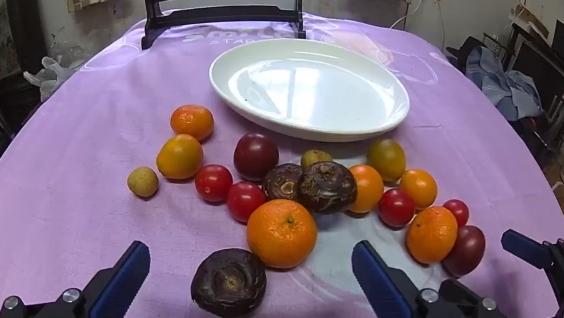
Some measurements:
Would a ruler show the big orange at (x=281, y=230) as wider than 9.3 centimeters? No.
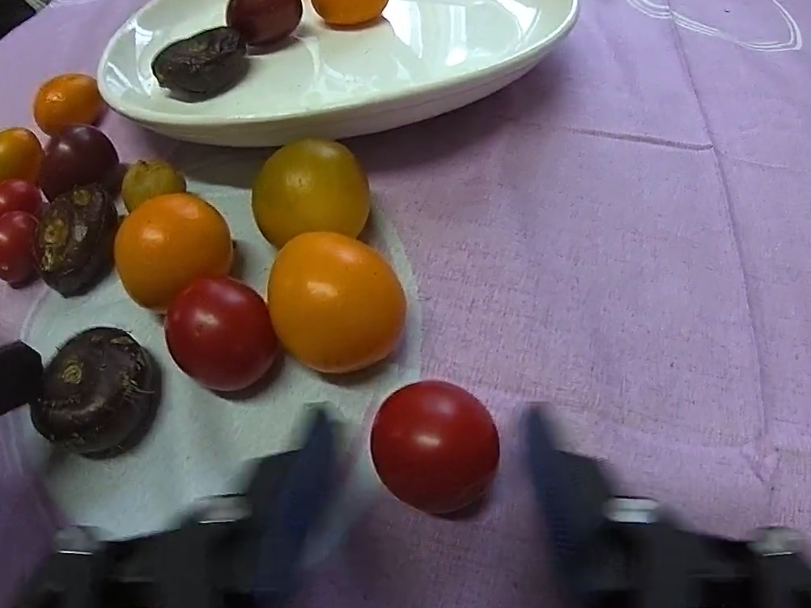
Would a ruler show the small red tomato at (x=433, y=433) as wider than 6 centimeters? No.
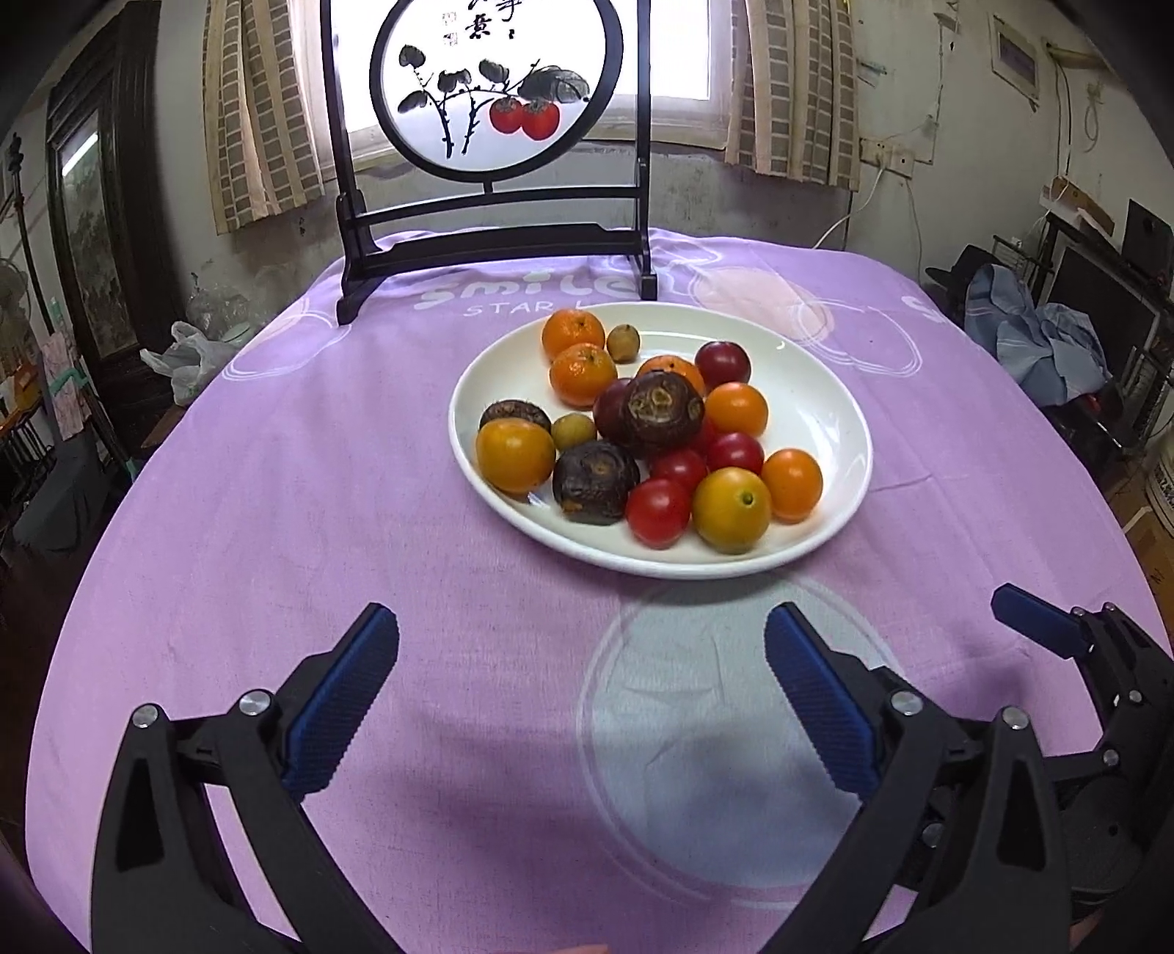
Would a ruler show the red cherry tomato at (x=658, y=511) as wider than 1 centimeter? Yes.
